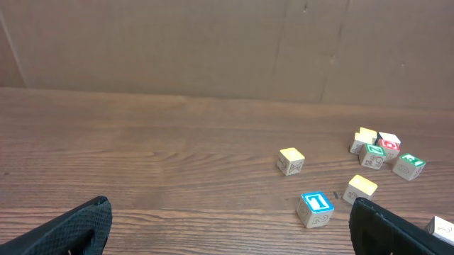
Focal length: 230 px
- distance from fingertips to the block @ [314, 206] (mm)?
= 222
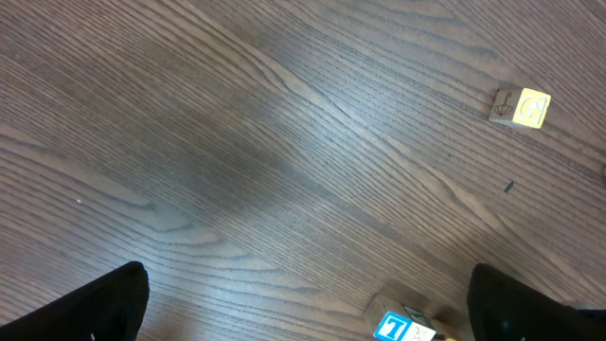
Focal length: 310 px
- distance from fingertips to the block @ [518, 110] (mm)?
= 270
